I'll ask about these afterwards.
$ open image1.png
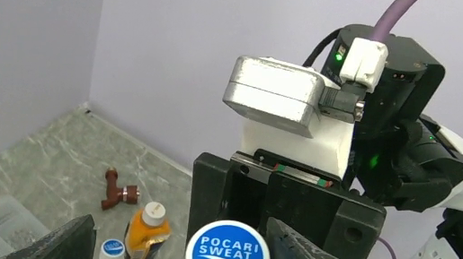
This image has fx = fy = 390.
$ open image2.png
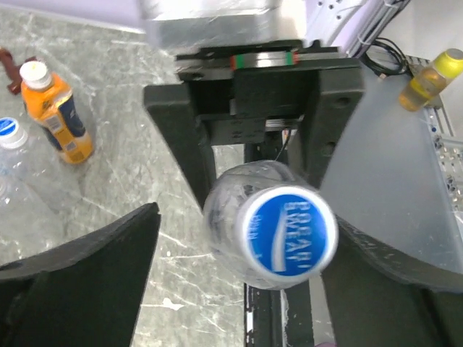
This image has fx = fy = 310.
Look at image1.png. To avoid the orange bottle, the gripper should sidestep right.
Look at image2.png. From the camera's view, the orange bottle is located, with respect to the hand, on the left.
